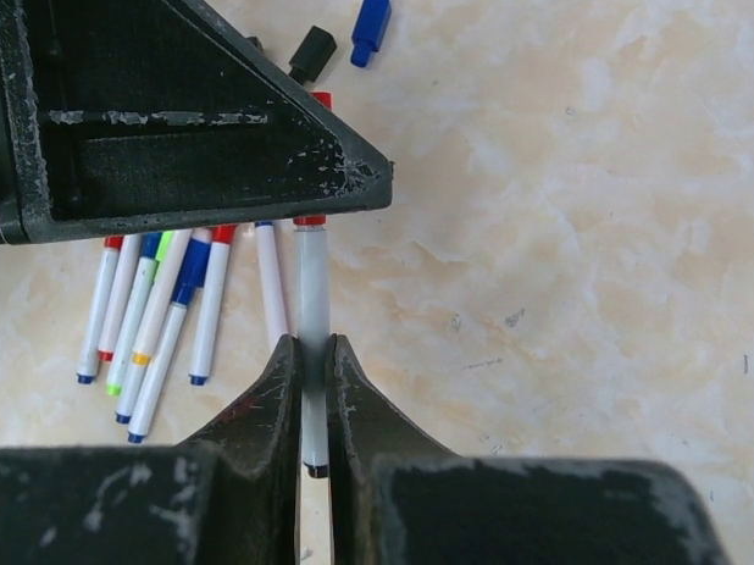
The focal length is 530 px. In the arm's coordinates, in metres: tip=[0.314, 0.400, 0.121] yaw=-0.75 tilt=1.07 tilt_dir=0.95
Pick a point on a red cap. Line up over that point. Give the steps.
Red cap: at (316, 220)
Going straight down, the gripper lands at: (372, 359)
Offset right in the image ≈ 0.003 m
Offset up in the image ≈ 0.032 m
Image right, in the arm's axes = (cos(yaw), sin(yaw)) = (cos(-0.75), sin(-0.75)) = (0.732, -0.682)
Image up, in the arm's axes = (-sin(yaw), cos(yaw)) = (0.682, 0.732)
Move = offset right * image right + offset up * image up = 0.003 * (0.732, -0.682) + 0.032 * (0.682, 0.732) = (0.024, 0.021) m
Goal = tip + move = (0.314, 0.400) + (0.024, 0.021) = (0.338, 0.421) m
Distance to move = sqrt(0.024^2 + 0.021^2) = 0.032 m
Lined up before the move (within 0.02 m)? 0.032 >= 0.02, so no
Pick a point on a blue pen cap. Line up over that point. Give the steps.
Blue pen cap: at (198, 250)
Going straight down, the gripper lands at: (372, 359)
Offset right in the image ≈ -0.085 m
Offset up in the image ≈ 0.053 m
Image right, in the arm's axes = (cos(yaw), sin(yaw)) = (cos(-0.75), sin(-0.75)) = (0.732, -0.682)
Image up, in the arm's axes = (-sin(yaw), cos(yaw)) = (0.682, 0.732)
Move = offset right * image right + offset up * image up = -0.085 * (0.732, -0.682) + 0.053 * (0.682, 0.732) = (-0.026, 0.097) m
Goal = tip + move = (0.314, 0.400) + (-0.026, 0.097) = (0.288, 0.497) m
Distance to move = sqrt((-0.026)^2 + 0.097^2) = 0.100 m
Lined up before the move (within 0.02 m)? 0.100 >= 0.02, so no
